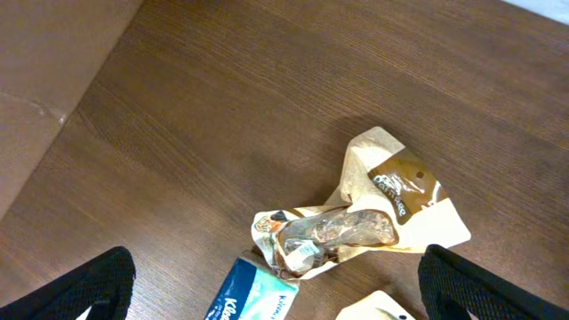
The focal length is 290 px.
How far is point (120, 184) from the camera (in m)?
0.395
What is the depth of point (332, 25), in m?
0.397
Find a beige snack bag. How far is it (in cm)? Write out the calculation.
Pixel: (388, 212)
Endpoints: (273, 269), (433, 176)
Apparent size = √((433 − 273)² + (269 − 176)²) = 185 px
Real size ≈ 19.9 cm
Distance from the camera = focal length × real size ÷ apparent size = 290 × 19.9 ÷ 185 = 31.2 cm
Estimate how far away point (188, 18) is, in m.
0.426
